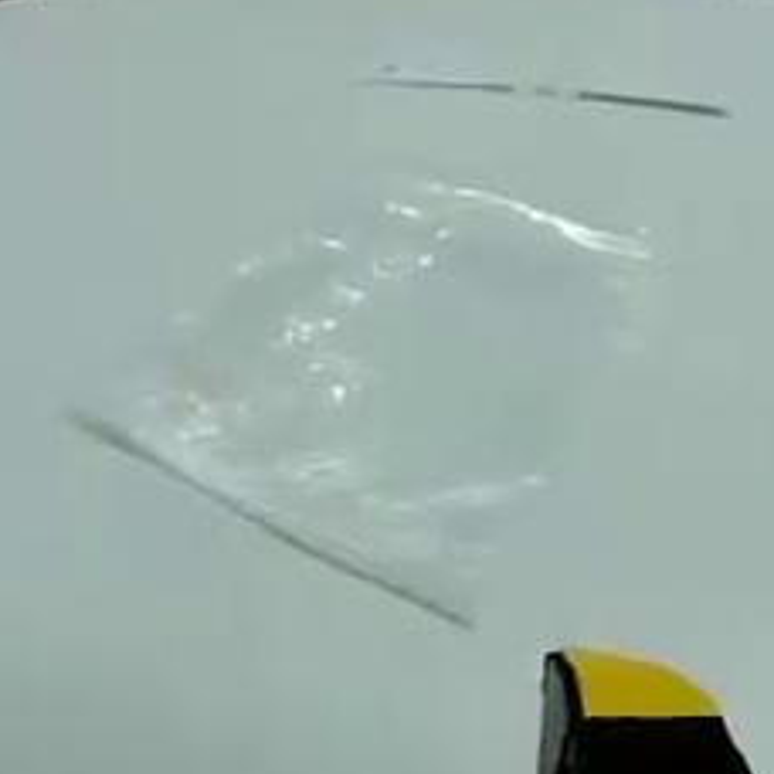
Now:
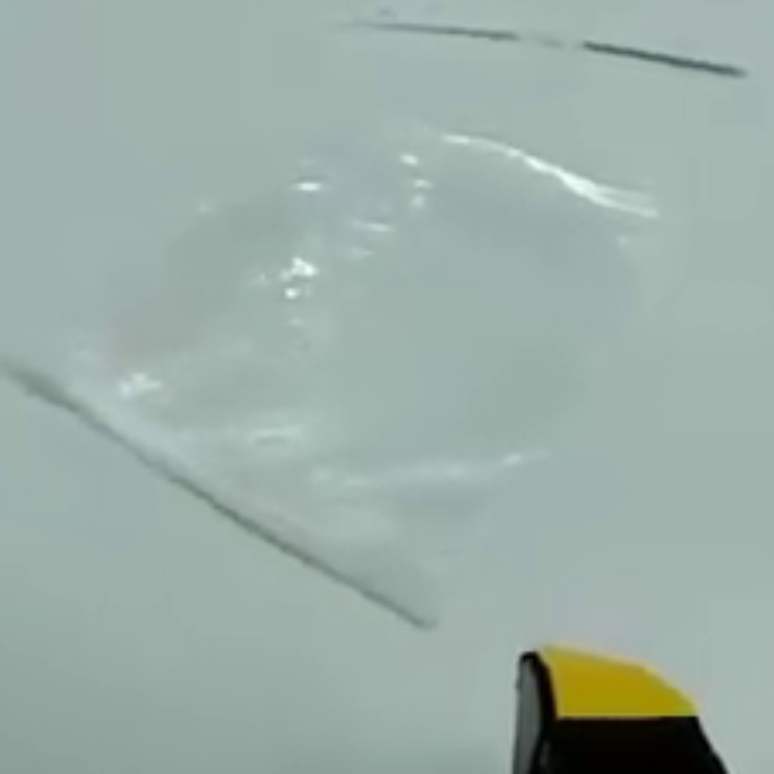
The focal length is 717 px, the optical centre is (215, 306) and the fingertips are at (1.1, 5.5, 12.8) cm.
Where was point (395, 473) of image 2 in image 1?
[430, 496]
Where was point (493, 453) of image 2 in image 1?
[513, 475]
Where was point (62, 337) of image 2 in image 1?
[117, 385]
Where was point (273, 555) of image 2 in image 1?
[329, 575]
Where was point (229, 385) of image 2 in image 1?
[280, 426]
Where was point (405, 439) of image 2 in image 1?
[435, 467]
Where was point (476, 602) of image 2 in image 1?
[505, 609]
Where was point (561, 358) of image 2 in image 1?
[566, 390]
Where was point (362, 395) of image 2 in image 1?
[392, 428]
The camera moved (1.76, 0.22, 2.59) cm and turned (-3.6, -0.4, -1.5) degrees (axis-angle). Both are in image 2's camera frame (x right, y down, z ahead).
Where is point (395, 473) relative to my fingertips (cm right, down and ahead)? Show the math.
Same point in image 1: (430, 496)
Lens distortion: too large to triangulate
Depth by eye ≈ 19.1 cm
Right of the camera ≈ 5.0 cm
Down from the camera ≈ 4.6 cm
From the fingertips = (right, down, depth) - fingertips = (5.0, 4.6, 19.1) - (1.1, 5.5, 12.8) = (3.9, -0.9, 6.3) cm
Between the fingers? no
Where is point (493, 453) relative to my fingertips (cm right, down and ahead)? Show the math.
Same point in image 1: (513, 475)
Lens distortion: too large to triangulate
Depth by eye ≈ 19.0 cm
Right of the camera ≈ 7.9 cm
Down from the camera ≈ 4.2 cm
From the fingertips = (right, down, depth) - fingertips = (7.9, 4.2, 19.0) - (1.1, 5.5, 12.8) = (6.8, -1.3, 6.2) cm
Between the fingers? no
